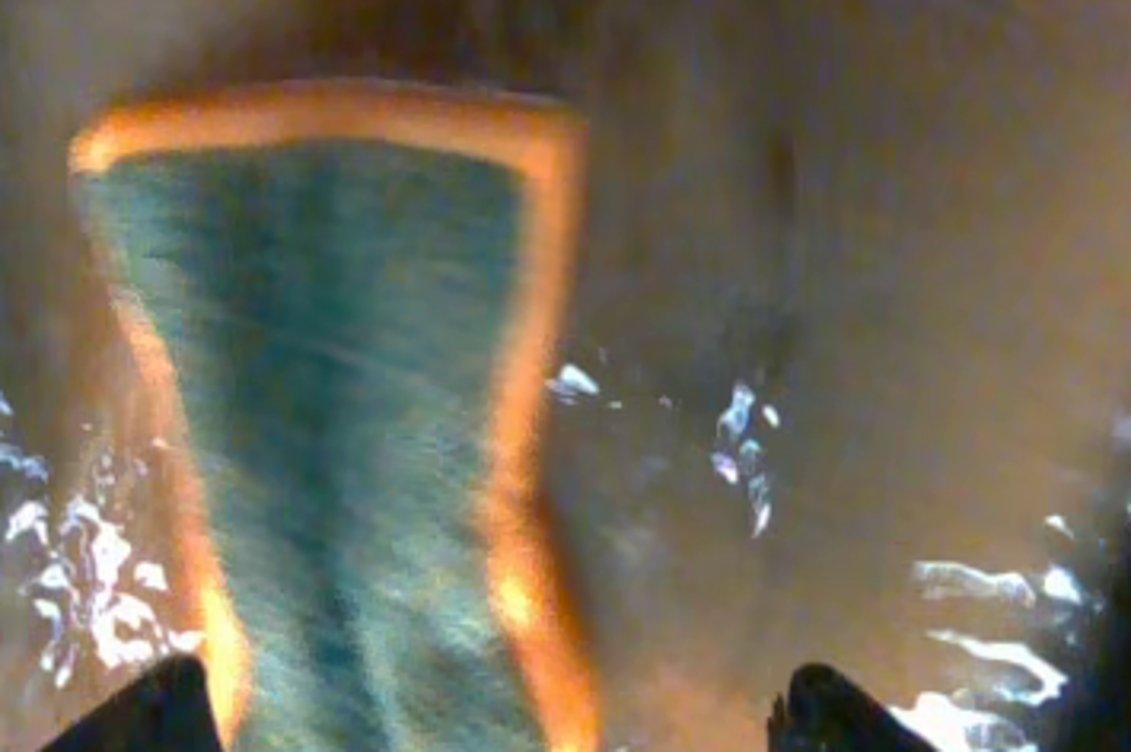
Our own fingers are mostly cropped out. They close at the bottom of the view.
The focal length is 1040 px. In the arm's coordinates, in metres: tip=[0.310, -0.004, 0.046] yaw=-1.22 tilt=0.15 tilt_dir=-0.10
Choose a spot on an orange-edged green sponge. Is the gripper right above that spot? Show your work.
Orange-edged green sponge: at (345, 425)
Where the gripper would land: (468, 548)
Offset right in the image ≈ -0.014 m
Offset up in the image ≈ 0.017 m
Image right, in the arm's axes = (cos(yaw), sin(yaw)) = (cos(-1.22), sin(-1.22)) = (0.344, -0.939)
Image up, in the arm's axes = (-sin(yaw), cos(yaw)) = (0.939, 0.344)
Move = offset right × image right + offset up × image up = -0.014 × (0.344, -0.939) + 0.017 × (0.939, 0.344) = (0.011, 0.019) m
Target = tip + move = (0.310, -0.004) + (0.011, 0.019) = (0.321, 0.015) m
Length of the move = √(0.011² + 0.019²) = 0.022 m
Lined up (within 0.02 m)? 0.022 ≥ 0.02, so no
